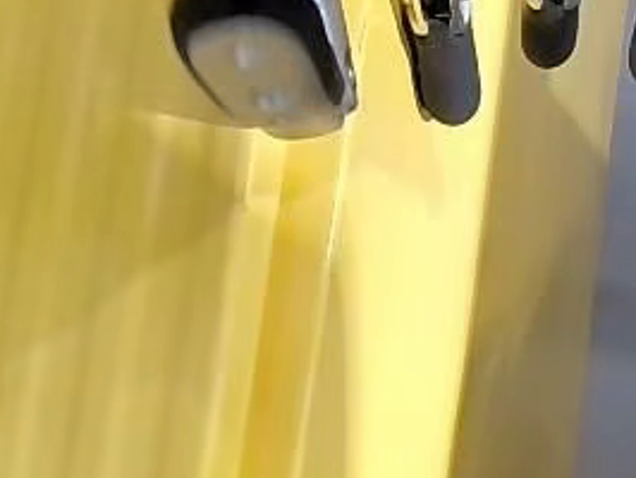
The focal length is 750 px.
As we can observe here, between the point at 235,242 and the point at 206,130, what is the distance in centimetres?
1.9

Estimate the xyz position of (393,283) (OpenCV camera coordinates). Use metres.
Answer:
(0.017, 0.010, 0.168)

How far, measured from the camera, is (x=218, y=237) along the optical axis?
0.130m

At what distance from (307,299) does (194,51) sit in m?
0.052

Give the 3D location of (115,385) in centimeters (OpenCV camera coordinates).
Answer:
(-3.2, 2.4, 13.4)

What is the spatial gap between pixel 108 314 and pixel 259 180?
3.3 cm

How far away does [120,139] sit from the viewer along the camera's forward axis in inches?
5.23

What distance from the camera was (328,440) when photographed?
5.82 inches

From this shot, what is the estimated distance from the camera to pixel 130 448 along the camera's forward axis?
0.437ft

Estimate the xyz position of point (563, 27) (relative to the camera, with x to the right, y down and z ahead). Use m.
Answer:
(0.054, -0.047, 0.158)

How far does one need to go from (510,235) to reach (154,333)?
0.152 m

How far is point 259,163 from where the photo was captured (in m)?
0.131

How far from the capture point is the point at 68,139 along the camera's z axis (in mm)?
134

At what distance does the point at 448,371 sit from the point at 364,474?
53 mm

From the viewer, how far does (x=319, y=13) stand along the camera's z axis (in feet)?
0.342

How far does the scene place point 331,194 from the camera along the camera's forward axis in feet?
0.460

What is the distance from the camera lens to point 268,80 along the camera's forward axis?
0.359ft

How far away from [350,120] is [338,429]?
0.200 feet
